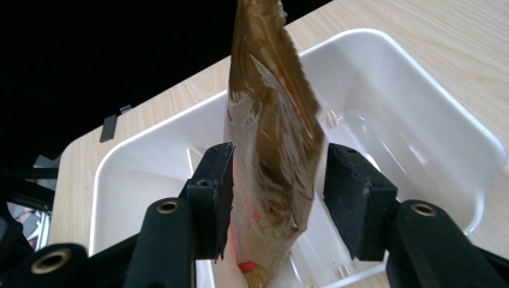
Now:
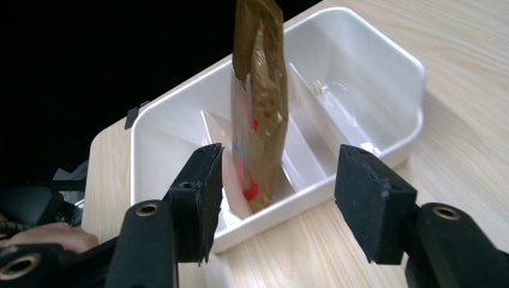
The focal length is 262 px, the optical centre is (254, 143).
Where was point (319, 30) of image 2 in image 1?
[342, 54]
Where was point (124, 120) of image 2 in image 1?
[99, 131]
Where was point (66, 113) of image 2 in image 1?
[45, 98]
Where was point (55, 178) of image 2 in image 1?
[36, 165]
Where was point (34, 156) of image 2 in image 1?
[11, 142]
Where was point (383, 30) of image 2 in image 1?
[412, 46]
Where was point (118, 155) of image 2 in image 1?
[91, 175]
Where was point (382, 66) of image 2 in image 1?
[428, 120]
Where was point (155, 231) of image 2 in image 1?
on the gripper
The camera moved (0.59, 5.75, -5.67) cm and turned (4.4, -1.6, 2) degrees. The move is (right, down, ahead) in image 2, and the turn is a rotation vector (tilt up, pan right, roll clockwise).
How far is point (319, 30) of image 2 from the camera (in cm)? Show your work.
Match in image 1: (342, 54)
Lens distortion: small
Corrected for the turn = (342, 54) rotated by (-4.4, 1.6, -2) degrees = (345, 72)
Disparity in y = 72 − 30 = 42 px
Pixels from centre = 72 − 143 = -71 px
Depth = (focal length × move down − pixels from centre × move ahead) / disparity = (262 × 5.75 − (-71) × (-5.67)) / 42 = (1506.5 − 402.57) / 42 = 1103.93 / 42 = 26.3 cm
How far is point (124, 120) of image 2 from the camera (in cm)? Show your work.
Match in image 1: (99, 131)
Lens distortion: small
Corrected for the turn = (99, 131) rotated by (-4.4, 1.6, -2) degrees = (109, 156)
Disparity in y = 156 − 120 = 36 px
Pixels from centre = 156 − 143 = 13 px
Depth = (focal length × move down − pixels from centre × move ahead) / disparity = (262 × 5.75 − 13 × (-5.67)) / 36 = (1506.5 − (-73.71)) / 36 = 1580.21 / 36 = 43.9 cm
